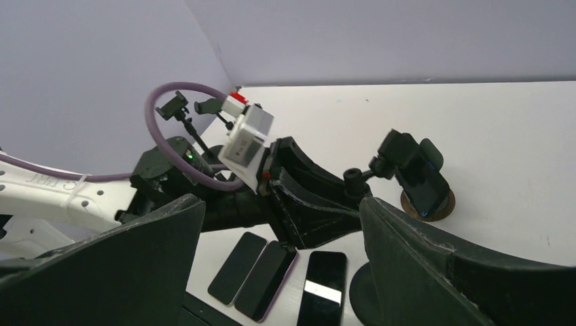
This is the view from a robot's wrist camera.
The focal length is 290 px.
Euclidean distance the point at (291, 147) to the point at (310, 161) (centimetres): 3
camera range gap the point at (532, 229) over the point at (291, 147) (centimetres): 15
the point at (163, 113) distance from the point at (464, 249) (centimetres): 73
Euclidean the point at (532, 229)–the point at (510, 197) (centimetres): 6
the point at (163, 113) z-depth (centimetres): 71
